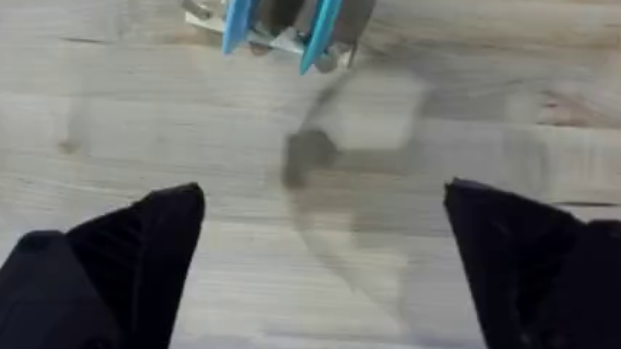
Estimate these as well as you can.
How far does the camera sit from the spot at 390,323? approx. 423 millimeters
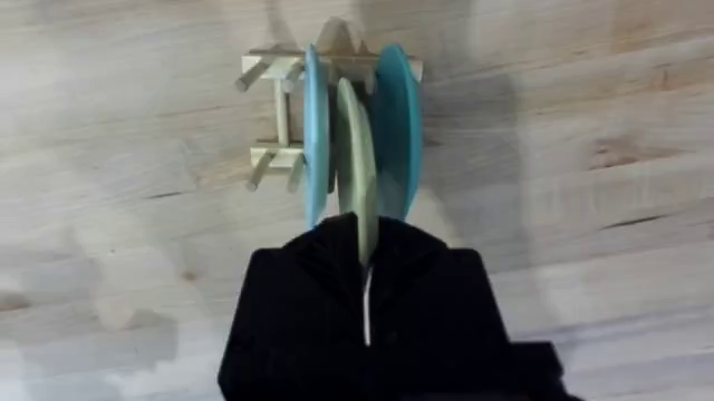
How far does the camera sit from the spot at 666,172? approx. 338 millimeters
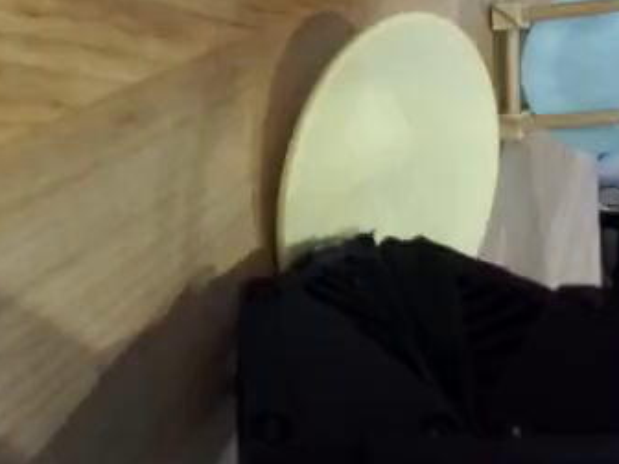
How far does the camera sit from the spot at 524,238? approx. 540 millimeters
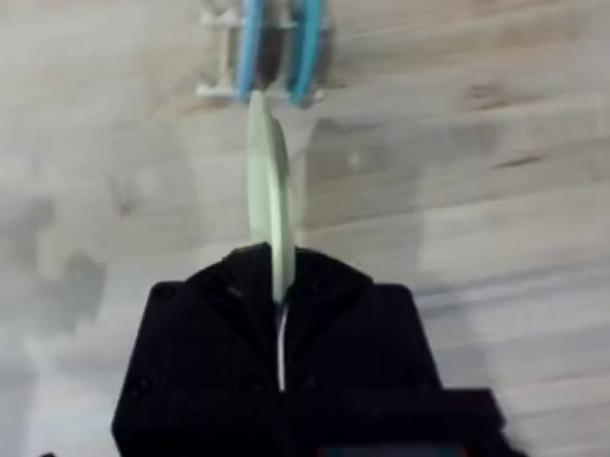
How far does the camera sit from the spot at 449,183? approx. 481 millimeters
